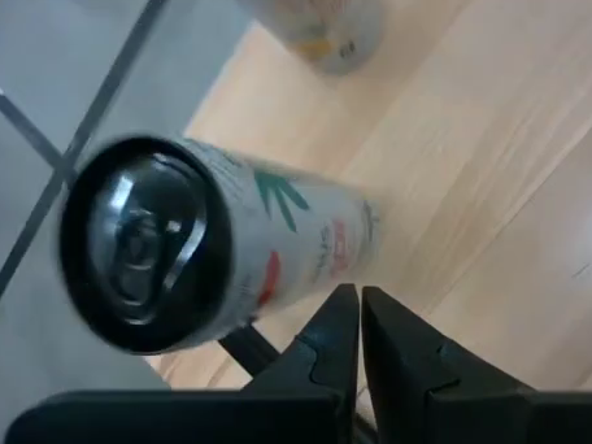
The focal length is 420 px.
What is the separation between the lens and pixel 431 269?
0.224 meters

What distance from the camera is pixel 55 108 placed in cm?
171.8

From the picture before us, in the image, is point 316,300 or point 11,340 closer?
point 316,300

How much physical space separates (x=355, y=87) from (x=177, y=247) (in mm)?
172

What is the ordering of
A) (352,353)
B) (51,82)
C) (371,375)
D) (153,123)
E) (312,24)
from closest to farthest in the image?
1. (352,353)
2. (371,375)
3. (312,24)
4. (153,123)
5. (51,82)

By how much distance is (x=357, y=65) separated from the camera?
0.778 ft

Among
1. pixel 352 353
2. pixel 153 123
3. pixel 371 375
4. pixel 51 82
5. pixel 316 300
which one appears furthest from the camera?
pixel 51 82

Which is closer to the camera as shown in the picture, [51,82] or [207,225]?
[207,225]

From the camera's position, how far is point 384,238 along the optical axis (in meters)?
0.233

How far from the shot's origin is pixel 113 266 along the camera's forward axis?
0.107 m

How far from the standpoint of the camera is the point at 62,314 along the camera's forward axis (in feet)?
5.654

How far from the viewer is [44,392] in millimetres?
1777

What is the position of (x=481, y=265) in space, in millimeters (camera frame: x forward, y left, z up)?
(345, -156, -37)

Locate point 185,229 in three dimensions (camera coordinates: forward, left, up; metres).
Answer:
(0.101, 0.026, -0.002)

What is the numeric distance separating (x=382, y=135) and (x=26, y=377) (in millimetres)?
2100

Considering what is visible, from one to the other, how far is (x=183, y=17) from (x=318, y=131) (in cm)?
143.1

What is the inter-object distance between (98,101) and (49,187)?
1.346ft

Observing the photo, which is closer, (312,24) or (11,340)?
(312,24)

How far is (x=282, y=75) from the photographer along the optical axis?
0.842 feet

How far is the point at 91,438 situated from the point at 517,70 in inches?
9.18

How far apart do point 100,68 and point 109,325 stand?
1.763 m

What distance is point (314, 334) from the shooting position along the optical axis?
0.246ft

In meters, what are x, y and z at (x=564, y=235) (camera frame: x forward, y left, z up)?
(0.320, -0.213, -0.011)
